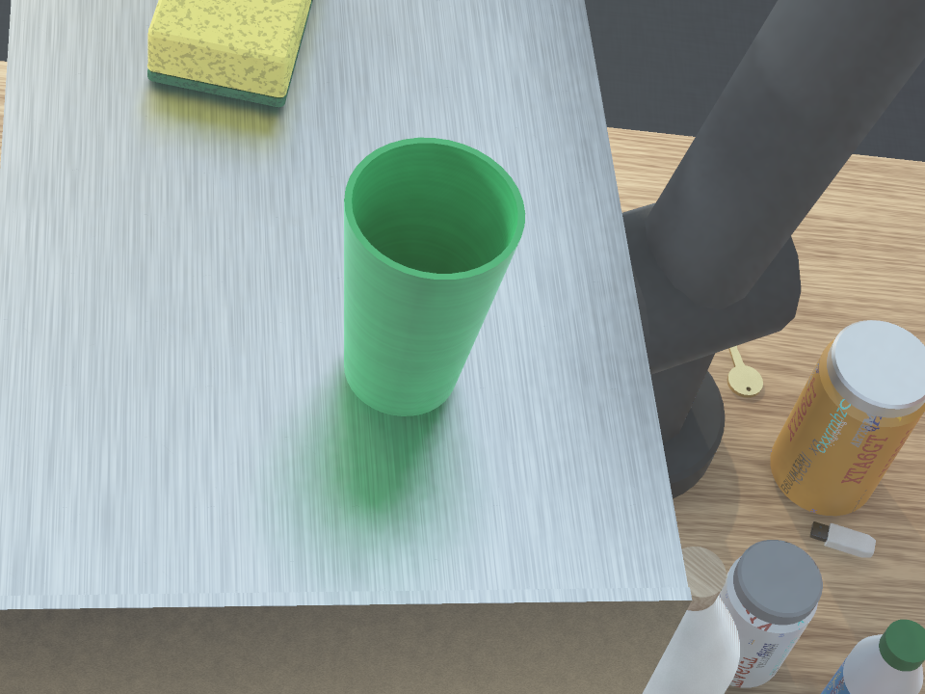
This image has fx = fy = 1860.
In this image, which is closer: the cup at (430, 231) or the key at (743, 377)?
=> The cup.
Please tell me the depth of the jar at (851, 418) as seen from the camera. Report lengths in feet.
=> Approx. 4.2 ft.
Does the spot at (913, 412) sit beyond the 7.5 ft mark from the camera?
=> No.
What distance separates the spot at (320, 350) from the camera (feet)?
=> Approx. 2.7 ft.
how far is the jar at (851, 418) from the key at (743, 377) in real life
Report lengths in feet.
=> Approx. 0.6 ft.
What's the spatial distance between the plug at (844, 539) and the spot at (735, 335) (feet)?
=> Approx. 0.7 ft.
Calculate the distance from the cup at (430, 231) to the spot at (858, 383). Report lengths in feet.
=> Approx. 1.8 ft.
